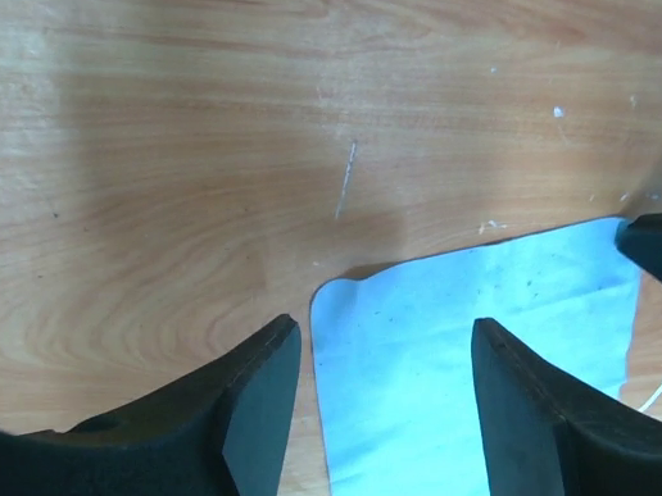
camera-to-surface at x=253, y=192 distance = 15.1 centimeters
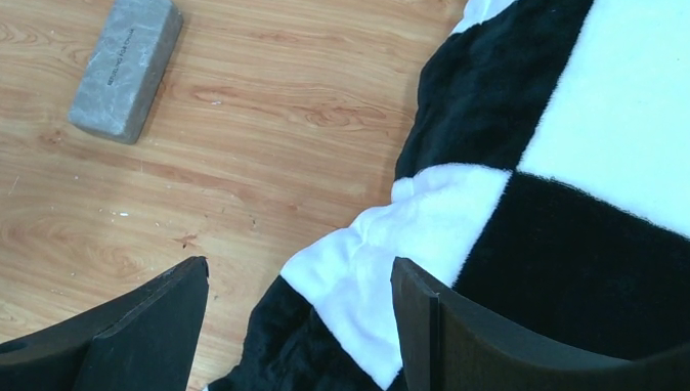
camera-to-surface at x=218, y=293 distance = 42.2 centimeters
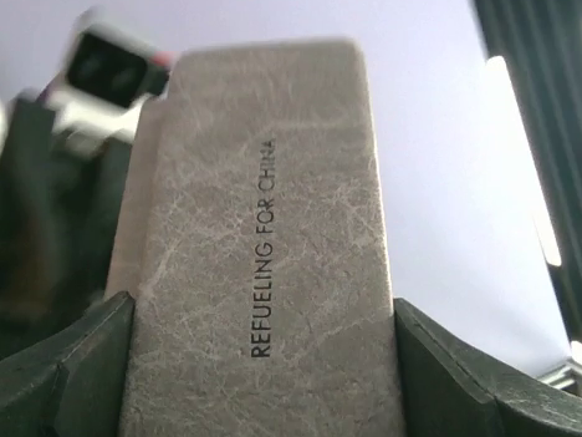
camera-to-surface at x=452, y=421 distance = 9.4 centimeters
